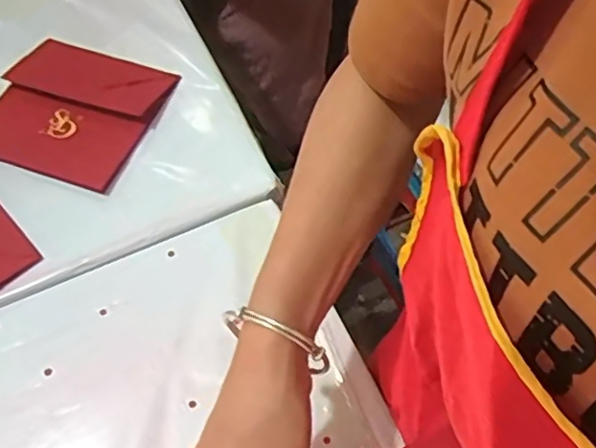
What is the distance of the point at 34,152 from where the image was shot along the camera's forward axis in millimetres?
535

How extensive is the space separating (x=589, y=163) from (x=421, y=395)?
9.76 inches

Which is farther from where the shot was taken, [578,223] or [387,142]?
[387,142]

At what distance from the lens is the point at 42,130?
0.547m

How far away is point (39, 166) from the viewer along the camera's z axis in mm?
530

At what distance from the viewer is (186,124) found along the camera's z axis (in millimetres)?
560

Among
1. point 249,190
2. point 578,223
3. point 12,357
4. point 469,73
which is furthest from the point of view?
point 249,190

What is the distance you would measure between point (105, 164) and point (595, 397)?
1.474 ft

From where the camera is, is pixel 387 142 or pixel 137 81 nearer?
pixel 387 142

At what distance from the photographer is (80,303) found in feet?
1.574

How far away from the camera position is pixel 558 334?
16.7 centimetres

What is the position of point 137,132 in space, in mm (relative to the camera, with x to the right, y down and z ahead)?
(-138, -79, 545)

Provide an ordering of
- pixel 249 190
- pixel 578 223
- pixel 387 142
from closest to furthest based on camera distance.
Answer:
pixel 578 223
pixel 387 142
pixel 249 190

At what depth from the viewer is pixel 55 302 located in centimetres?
48.1

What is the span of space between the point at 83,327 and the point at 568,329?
0.390m

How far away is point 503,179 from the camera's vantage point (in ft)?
0.574

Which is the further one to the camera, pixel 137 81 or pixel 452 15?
pixel 137 81

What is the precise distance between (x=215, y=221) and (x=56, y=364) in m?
0.157

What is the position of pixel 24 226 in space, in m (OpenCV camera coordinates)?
(-0.213, 0.002, 0.500)

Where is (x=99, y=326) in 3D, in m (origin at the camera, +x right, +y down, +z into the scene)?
(-0.147, 0.076, 0.471)

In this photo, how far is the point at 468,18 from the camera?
0.204m

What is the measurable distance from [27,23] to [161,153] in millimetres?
232

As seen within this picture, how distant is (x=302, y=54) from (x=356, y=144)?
547 millimetres
